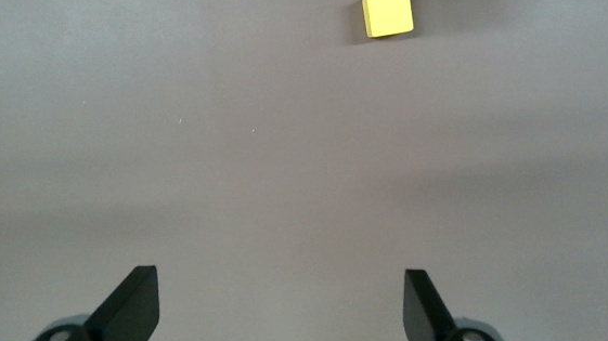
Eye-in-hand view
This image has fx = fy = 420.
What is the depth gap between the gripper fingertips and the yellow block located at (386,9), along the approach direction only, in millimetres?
343 millimetres
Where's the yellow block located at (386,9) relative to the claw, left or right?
Right
